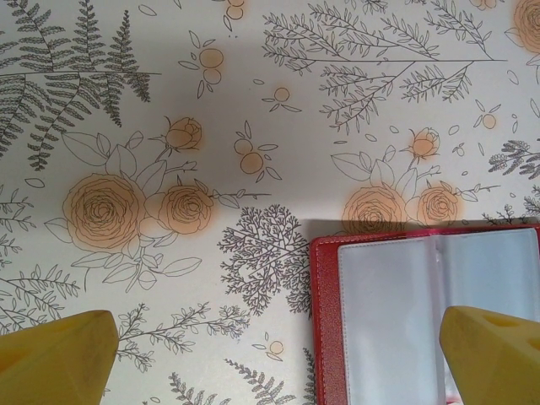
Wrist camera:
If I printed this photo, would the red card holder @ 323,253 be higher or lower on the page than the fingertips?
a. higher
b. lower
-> a.
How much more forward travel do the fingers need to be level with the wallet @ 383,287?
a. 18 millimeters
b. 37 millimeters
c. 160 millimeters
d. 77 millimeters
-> d.
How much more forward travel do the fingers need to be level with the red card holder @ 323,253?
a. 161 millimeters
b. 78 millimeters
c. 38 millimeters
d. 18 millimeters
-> b.
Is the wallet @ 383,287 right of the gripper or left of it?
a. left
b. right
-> b.
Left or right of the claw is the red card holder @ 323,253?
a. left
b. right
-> b.
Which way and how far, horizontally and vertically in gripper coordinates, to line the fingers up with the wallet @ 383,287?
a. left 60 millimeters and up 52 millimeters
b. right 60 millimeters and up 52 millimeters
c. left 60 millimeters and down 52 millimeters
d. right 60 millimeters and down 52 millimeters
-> d.
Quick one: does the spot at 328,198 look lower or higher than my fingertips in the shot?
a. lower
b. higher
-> b.
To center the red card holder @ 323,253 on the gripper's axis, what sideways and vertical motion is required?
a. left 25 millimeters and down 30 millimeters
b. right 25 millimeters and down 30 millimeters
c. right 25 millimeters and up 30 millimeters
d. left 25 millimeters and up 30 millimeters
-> b.
